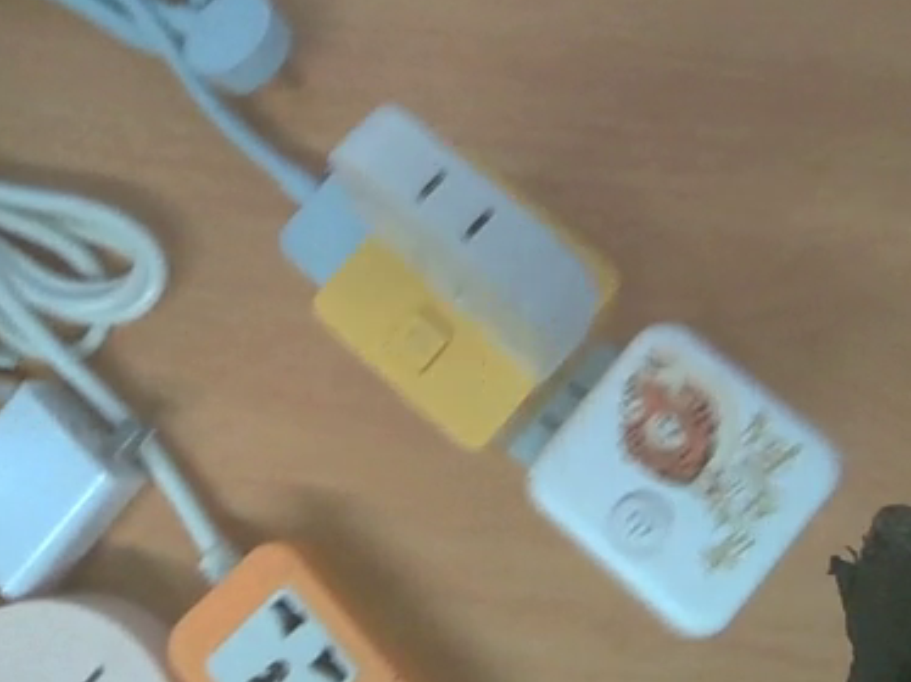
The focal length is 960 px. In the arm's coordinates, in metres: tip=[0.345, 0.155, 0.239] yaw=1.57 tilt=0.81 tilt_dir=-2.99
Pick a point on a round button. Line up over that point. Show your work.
Round button: at (639, 517)
Going straight down, the gripper lands at: (517, 558)
Offset right in the picture: about 0.033 m
Offset up in the picture: about 0.009 m
Picture right, in the arm's axes = (cos(yaw), sin(yaw)) = (cos(1.57), sin(1.57)) = (0.001, 1.000)
Picture up, in the arm's axes = (-sin(yaw), cos(yaw)) = (-1.000, 0.001)
Move = offset right * picture right + offset up * picture up = 0.033 * (0.001, 1.000) + 0.009 * (-1.000, 0.001) = (-0.009, 0.033) m
New position = tip + move = (0.345, 0.155) + (-0.009, 0.033) = (0.336, 0.188) m
Distance to move = sqrt((-0.009)^2 + 0.033^2) = 0.034 m
Already lined up (within 0.02 m)? 0.034 >= 0.02, so no
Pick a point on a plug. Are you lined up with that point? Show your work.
Plug: at (49, 473)
Going straight down, the gripper lands at: (517, 558)
Offset right in the picture: about -0.146 m
Offset up in the picture: about 0.025 m
Picture right, in the arm's axes = (cos(yaw), sin(yaw)) = (cos(1.57), sin(1.57)) = (0.001, 1.000)
Picture up, in the arm's axes = (-sin(yaw), cos(yaw)) = (-1.000, 0.001)
Move = offset right * picture right + offset up * picture up = -0.146 * (0.001, 1.000) + 0.025 * (-1.000, 0.001) = (-0.025, -0.146) m
New position = tip + move = (0.345, 0.155) + (-0.025, -0.146) = (0.320, 0.009) m
Distance to move = sqrt((-0.025)^2 + (-0.146)^2) = 0.148 m
Lined up (within 0.02 m)? 0.148 >= 0.02, so no
